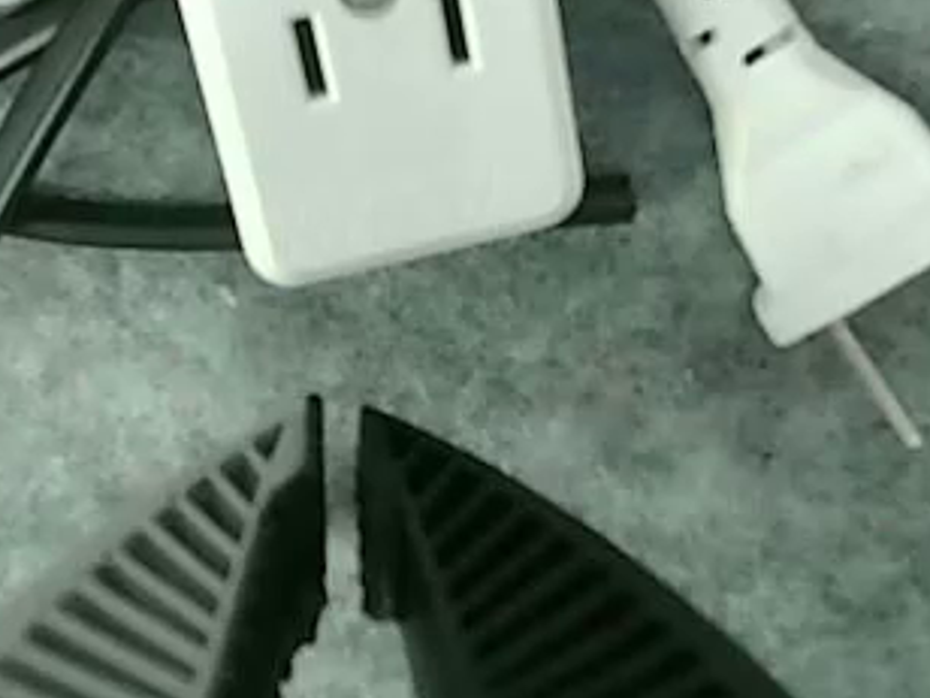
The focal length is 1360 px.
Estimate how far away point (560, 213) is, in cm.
11.7
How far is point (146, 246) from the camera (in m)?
0.14
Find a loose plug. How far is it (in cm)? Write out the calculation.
Location: (828, 161)
Edge pixels: (747, 255), (900, 101)
Apparent size = sqrt((900 - 747)**2 + (255 - 101)**2) = 217 px
True size ~ 1.9 cm
Distance from the camera = focal length * true size / apparent size = 1360 * 1.9 / 217 = 11.9 cm
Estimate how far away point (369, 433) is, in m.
0.12
